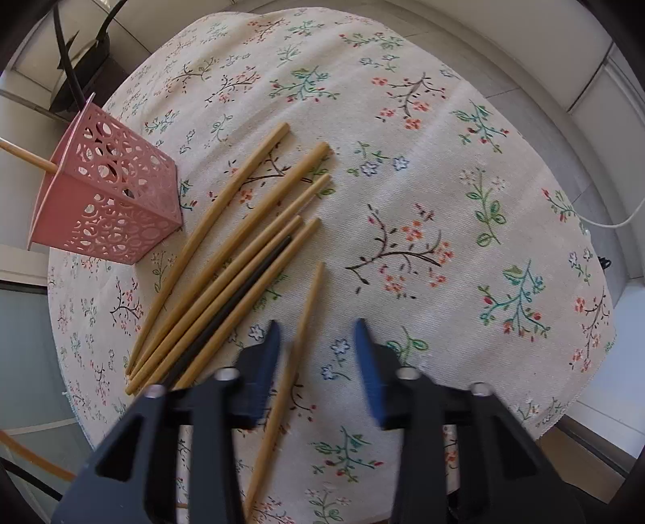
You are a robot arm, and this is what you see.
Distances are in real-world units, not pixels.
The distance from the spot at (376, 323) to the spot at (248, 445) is 5 inches.
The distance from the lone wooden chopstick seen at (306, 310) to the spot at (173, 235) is 4 inches.
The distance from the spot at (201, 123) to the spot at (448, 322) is 9 inches.
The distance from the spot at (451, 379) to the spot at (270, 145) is 7 inches.
